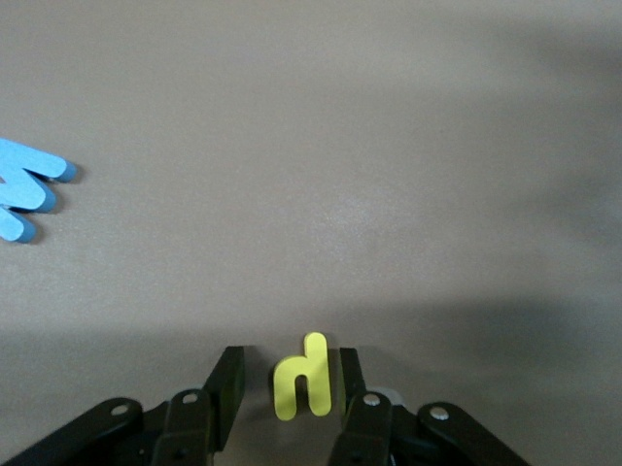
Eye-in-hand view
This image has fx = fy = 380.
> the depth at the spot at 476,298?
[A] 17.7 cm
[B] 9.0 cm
A
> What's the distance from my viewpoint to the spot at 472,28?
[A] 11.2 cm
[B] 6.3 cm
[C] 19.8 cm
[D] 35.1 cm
C
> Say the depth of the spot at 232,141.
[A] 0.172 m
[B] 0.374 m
A
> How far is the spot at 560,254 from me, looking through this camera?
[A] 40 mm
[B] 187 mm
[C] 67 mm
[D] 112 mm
B
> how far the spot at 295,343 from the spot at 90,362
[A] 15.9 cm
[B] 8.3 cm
B
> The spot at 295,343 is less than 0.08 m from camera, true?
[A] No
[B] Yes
A
